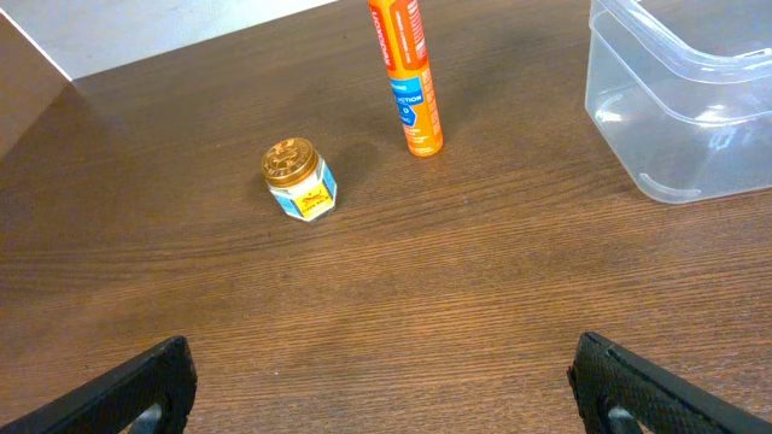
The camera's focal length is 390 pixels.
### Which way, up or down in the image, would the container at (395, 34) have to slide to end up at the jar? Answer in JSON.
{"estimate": "down"}

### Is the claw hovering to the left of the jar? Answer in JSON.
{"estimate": false}

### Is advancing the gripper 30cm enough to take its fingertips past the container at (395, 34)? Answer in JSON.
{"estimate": true}

